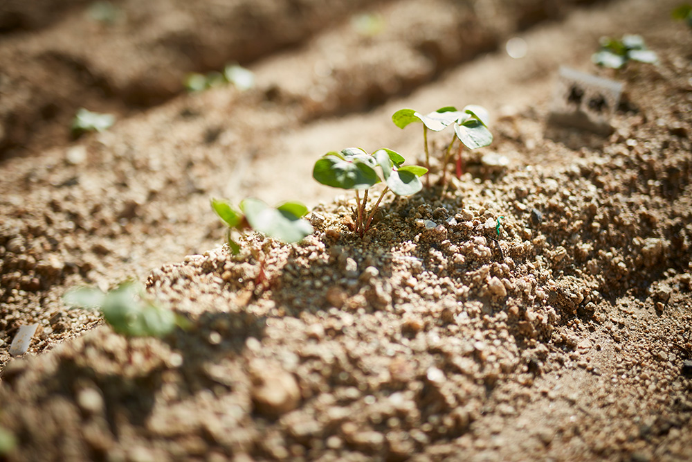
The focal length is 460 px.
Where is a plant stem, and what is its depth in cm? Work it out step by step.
Location: (426, 156)
Opposite edges: (423, 123), (428, 187)
Apparent size = sqrt((428 - 423)^2 + (187 - 123)^2) = 64 px
Actual size: about 4.6 cm
Depth = focal length * actual size / apparent size = 460 * 4.6 / 64 = 33.1 cm
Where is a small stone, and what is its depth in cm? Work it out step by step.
Location: (273, 389)
Opposite edges: (252, 362), (289, 410)
Apparent size = sqrt((289 - 252)^2 + (410 - 362)^2) = 61 px
Actual size: about 3.0 cm
Depth = focal length * actual size / apparent size = 460 * 3.0 / 61 = 22.6 cm
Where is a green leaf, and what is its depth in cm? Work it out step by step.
Location: (275, 221)
Opposite edges: (240, 206), (311, 233)
Apparent size = sqrt((311 - 240)^2 + (233 - 206)^2) = 76 px
Actual size: about 4.1 cm
Depth = focal length * actual size / apparent size = 460 * 4.1 / 76 = 24.8 cm
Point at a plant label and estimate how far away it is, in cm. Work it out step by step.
Location: (585, 101)
Opposite edges: (554, 94), (616, 108)
Apparent size = sqrt((616 - 554)^2 + (108 - 94)^2) = 64 px
Actual size: about 5.4 cm
Depth = focal length * actual size / apparent size = 460 * 5.4 / 64 = 38.8 cm
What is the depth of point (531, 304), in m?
0.296
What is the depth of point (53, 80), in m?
0.536
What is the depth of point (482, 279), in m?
0.293
